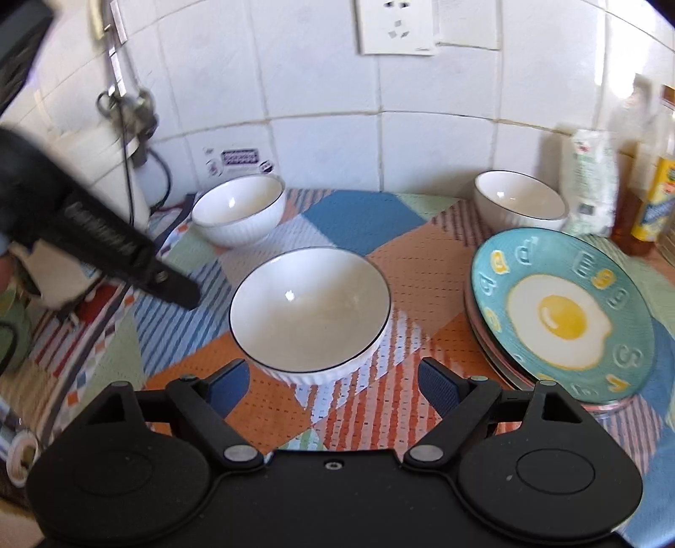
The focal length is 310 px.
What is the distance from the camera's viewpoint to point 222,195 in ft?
1.29

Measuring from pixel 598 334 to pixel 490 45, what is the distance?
33.5 centimetres

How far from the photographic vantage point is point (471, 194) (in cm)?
40.3

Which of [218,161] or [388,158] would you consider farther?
[218,161]

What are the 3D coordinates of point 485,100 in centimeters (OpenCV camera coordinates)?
(19.0, -23.7, 30.4)

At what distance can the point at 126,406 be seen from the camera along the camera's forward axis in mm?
67

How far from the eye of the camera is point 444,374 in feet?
0.36

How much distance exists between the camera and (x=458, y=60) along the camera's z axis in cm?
27.7

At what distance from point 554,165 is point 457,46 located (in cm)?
20.9

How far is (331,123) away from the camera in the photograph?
0.38 meters

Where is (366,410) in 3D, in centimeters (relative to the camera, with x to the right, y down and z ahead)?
(2.5, 8.9, 22.3)

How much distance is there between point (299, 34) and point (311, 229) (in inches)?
10.22

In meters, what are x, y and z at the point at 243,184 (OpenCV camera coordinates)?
(-0.122, -0.147, 0.401)

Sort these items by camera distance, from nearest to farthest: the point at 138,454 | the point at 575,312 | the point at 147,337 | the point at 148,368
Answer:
the point at 138,454 < the point at 575,312 < the point at 148,368 < the point at 147,337

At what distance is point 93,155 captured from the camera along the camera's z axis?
0.30 meters

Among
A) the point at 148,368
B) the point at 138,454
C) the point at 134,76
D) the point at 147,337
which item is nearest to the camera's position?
the point at 138,454

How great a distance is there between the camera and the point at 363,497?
47 mm

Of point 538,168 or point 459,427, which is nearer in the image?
point 459,427

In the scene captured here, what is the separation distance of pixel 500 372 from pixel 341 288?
136 mm

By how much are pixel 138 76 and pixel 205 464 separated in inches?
21.91

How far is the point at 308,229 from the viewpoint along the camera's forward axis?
1.299ft

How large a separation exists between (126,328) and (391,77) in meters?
0.43

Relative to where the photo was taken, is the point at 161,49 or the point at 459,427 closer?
the point at 459,427
